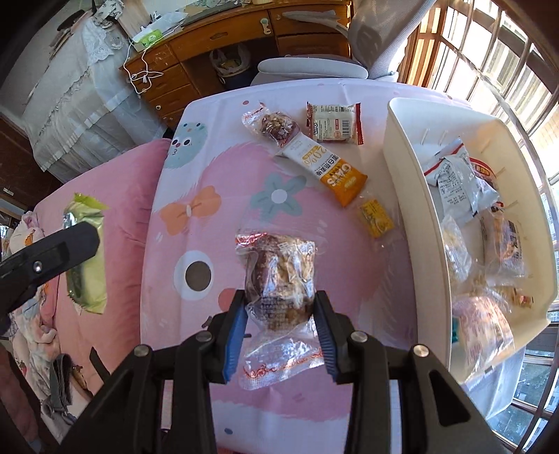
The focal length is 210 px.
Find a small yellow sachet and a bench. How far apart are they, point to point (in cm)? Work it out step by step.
Small yellow sachet: pixel (373, 217), depth: about 23.0 cm
Bench: pixel (182, 307), depth: about 26.7 cm
Difference across the image: about 27.5 cm
Depth difference = 26.7 - 23.0 = 3.7 cm
Straight-line distance = sqrt(difference across the image^2 + depth difference^2) = sqrt(27.5^2 + 3.7^2) = 27.7 cm
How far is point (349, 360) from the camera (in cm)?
6.9
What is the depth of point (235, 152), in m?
0.315
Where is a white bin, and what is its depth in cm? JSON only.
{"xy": [401, 182], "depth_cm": 21.7}
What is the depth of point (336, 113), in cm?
26.4
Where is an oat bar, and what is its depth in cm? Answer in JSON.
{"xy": [328, 171], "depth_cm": 25.7}
